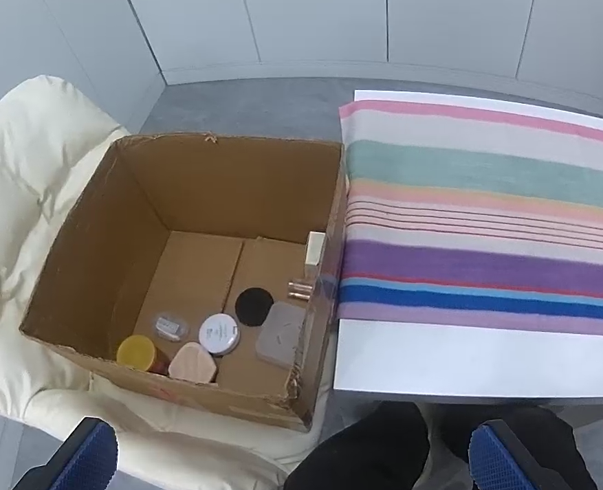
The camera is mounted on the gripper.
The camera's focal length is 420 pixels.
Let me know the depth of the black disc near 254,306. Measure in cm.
Around 57.6 cm.

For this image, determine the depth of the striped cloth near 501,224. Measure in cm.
Around 56.8 cm.

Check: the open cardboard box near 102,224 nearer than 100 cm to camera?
Yes.

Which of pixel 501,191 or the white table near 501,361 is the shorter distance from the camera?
The white table near 501,361.

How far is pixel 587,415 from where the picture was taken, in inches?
Around 26.5 in.

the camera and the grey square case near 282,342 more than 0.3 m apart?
Yes.

